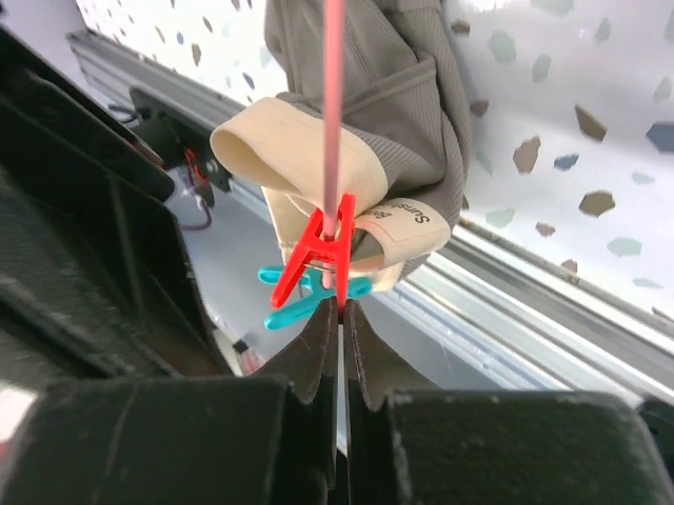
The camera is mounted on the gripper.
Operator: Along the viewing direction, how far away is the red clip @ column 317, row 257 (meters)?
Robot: 0.145 m
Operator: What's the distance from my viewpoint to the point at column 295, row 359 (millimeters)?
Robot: 90 mm
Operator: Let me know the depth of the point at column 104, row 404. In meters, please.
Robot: 0.033 m
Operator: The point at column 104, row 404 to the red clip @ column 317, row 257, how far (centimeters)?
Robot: 11.4 cm
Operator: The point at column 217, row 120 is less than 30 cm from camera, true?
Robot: no
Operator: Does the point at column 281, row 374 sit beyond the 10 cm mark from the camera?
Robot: no
